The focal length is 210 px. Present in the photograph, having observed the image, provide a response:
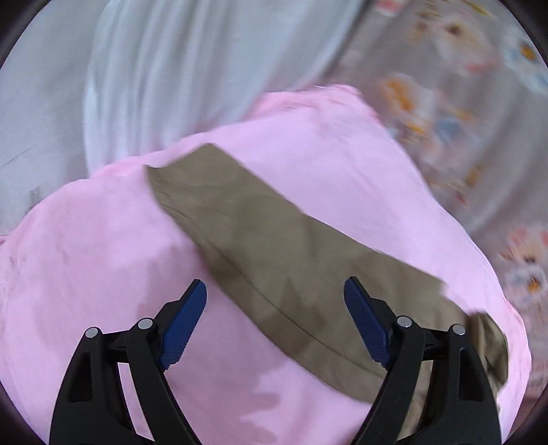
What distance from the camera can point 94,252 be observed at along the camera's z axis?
138mm

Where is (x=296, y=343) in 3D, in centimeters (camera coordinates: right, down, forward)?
(1.9, 10.2, 15.7)

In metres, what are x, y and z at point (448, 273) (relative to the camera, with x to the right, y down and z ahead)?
(0.328, 0.095, 0.287)

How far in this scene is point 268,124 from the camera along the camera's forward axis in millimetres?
296

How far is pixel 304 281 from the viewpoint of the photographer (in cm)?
19.1

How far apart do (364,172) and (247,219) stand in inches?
8.10

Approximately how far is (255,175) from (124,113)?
0.18 m

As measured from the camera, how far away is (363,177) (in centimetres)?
29.7

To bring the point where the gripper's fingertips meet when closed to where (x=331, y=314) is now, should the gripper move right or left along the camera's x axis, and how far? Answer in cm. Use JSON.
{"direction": "right", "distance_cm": 5.4}

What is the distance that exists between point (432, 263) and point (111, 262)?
1.416 feet

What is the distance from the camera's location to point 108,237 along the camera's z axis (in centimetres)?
15.0

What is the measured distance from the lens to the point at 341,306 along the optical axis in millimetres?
185

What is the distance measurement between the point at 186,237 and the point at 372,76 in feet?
1.84

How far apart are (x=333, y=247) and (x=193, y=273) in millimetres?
145

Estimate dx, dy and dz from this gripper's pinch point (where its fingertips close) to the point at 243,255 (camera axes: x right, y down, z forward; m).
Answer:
(-0.027, -0.005, 0.058)

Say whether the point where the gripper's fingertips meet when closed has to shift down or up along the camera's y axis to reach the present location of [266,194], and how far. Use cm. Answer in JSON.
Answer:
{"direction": "up", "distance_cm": 6.6}

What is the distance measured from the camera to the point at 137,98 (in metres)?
0.17

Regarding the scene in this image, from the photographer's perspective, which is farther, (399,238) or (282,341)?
(399,238)

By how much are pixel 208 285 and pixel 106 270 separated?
0.310 feet

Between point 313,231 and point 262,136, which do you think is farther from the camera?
point 262,136

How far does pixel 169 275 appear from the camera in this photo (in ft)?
0.51

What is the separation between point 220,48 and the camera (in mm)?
202

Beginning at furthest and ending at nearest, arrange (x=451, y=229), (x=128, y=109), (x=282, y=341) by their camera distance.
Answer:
(x=451, y=229), (x=128, y=109), (x=282, y=341)

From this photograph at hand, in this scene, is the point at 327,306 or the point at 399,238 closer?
the point at 327,306

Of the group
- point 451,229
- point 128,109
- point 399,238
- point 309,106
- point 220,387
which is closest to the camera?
point 220,387

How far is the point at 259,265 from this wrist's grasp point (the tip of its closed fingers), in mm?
59

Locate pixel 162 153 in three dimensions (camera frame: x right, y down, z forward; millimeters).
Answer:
(-136, -85, 222)
